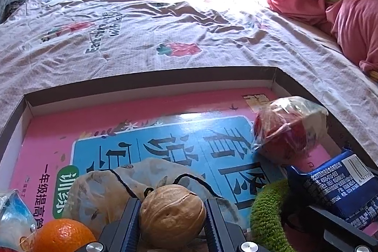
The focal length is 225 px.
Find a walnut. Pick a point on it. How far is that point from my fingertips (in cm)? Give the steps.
Where the fingertips would meet: at (174, 206), depth ≈ 13.1 cm
Walnut: at (172, 213), depth ≈ 10.0 cm
Ahead = object depth − fingertip depth = 10.0 − 13.1 = -3.1 cm
Right of the fingertips ≈ -0.1 cm
Down from the fingertips ≈ -0.5 cm
Total distance = √(ahead² + right² + down²) = √((-3.1)² + (-0.1)² + (-0.5)²) = 3.1 cm
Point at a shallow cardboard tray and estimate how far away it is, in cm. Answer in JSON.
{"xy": [7, 135], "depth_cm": 16.6}
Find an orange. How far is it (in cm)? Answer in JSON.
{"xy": [64, 240], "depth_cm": 9.0}
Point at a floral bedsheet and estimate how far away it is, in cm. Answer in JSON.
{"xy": [141, 35], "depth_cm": 37.7}
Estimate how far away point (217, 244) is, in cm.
8.3
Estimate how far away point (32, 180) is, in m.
0.16
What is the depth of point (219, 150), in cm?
18.4
